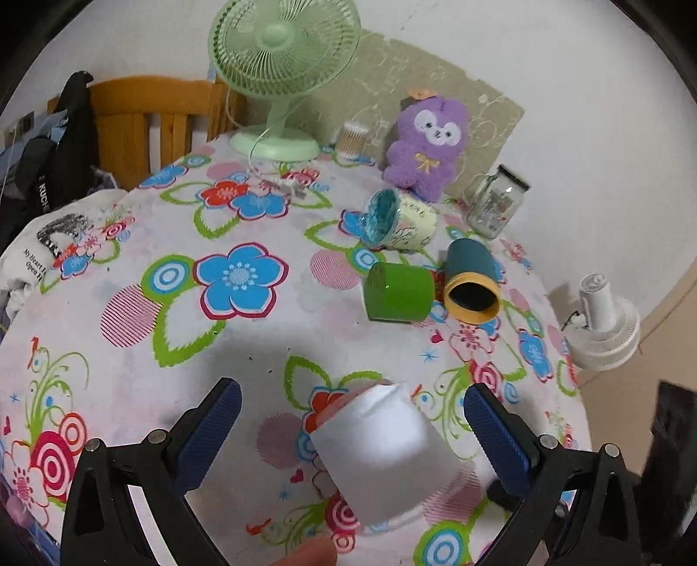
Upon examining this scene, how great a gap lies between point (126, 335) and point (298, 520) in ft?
0.584

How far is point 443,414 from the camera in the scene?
0.202 m

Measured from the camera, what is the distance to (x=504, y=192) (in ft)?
1.316

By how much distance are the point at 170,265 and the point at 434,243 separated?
0.340 m

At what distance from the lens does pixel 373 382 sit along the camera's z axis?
0.202 m

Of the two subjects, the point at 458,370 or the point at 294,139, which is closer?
the point at 458,370

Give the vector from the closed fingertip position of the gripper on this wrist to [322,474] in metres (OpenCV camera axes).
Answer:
(-0.018, 0.075, 0.016)

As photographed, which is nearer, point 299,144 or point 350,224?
point 350,224

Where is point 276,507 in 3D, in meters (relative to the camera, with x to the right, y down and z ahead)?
(-0.045, 0.123, 0.123)

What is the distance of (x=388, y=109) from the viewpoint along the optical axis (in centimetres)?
43.7

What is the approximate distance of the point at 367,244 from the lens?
309mm

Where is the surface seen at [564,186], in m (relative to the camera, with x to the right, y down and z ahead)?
(0.533, -0.294, 0.460)

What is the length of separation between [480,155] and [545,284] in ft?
1.545

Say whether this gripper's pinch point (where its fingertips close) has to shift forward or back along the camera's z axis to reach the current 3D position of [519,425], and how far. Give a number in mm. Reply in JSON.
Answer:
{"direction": "back", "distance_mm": 57}

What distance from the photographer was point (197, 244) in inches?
9.04

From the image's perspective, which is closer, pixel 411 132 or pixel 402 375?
pixel 402 375

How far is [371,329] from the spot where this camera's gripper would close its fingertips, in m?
0.107

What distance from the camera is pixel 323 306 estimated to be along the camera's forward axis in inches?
9.21

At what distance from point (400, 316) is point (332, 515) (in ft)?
0.540

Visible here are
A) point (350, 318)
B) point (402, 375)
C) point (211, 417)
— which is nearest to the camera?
point (211, 417)

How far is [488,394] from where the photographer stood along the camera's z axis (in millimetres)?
95

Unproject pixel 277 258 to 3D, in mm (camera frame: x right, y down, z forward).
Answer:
(-71, -45, 250)

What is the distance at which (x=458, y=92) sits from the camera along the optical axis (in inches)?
14.97

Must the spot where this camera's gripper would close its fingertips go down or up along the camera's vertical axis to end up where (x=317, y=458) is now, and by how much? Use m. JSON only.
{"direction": "down", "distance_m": 0.065}

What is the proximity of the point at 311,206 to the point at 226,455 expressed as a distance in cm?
29.5

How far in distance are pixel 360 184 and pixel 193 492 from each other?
0.457 metres

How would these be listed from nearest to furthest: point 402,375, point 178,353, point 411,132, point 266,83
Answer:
point 178,353 → point 402,375 → point 266,83 → point 411,132
